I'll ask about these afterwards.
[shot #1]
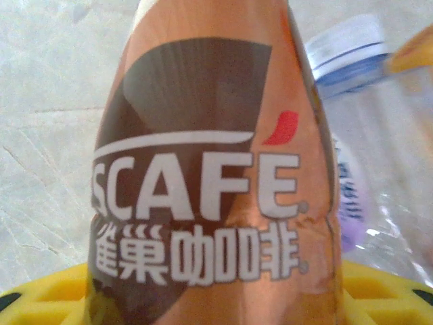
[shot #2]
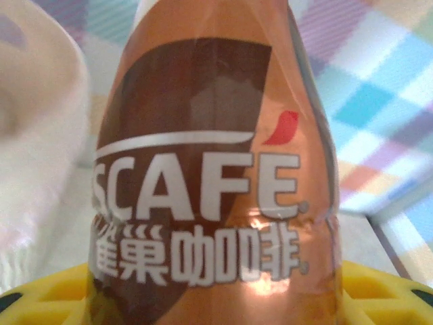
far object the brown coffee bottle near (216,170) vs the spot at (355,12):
spot at (355,12)
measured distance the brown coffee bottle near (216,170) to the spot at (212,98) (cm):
2
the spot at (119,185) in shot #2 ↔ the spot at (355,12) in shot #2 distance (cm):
44
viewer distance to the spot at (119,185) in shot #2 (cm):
7
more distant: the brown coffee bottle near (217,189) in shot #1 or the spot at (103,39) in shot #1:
spot at (103,39) in shot #1
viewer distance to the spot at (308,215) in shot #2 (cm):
7
